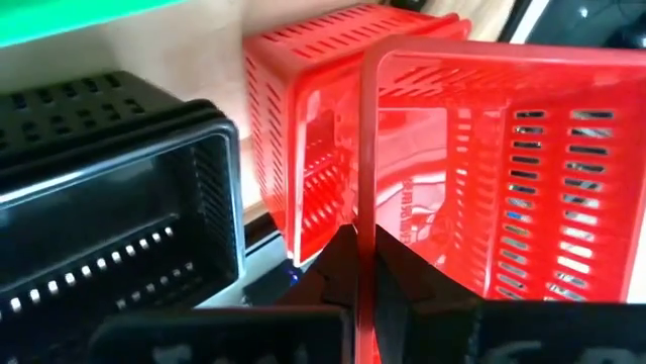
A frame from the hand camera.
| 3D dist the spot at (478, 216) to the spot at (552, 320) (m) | 0.181 |
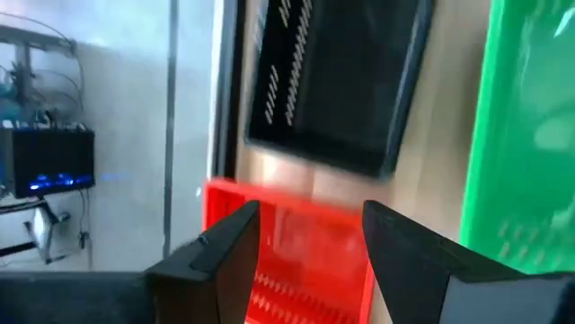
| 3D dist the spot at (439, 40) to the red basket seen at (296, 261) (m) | 0.231 |
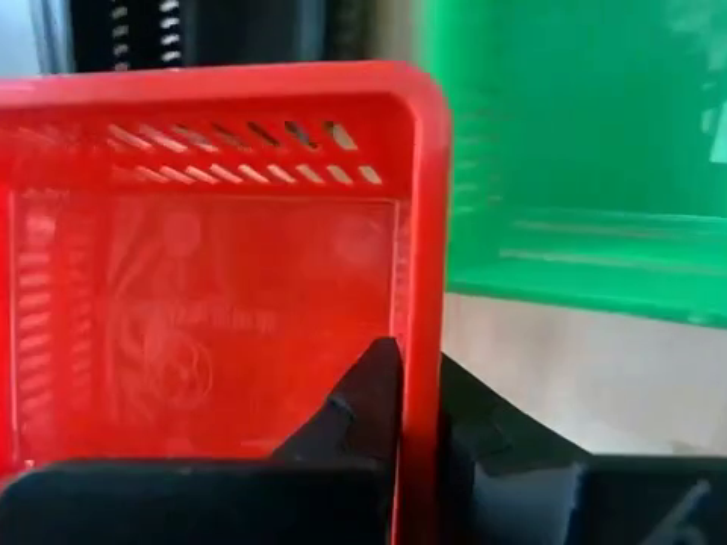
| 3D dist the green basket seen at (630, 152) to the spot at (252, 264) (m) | 0.142 |
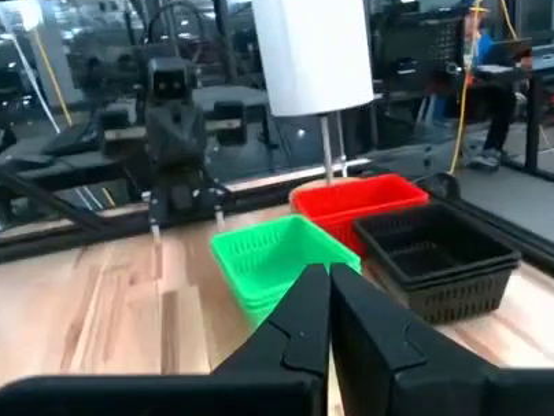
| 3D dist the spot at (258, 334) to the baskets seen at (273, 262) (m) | 0.462 |
